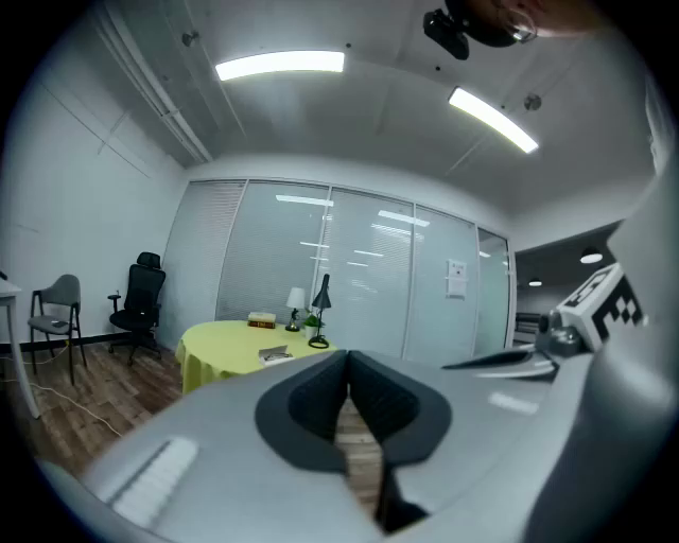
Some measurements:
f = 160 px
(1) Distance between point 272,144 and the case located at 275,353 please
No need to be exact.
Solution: 2.6 meters
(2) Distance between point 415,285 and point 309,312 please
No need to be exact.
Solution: 1.2 meters
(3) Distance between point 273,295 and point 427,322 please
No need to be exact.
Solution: 1.8 meters
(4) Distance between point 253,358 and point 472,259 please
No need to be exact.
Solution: 2.7 meters
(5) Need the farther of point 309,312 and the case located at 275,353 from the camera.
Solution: point 309,312
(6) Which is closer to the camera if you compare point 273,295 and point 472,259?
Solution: point 273,295
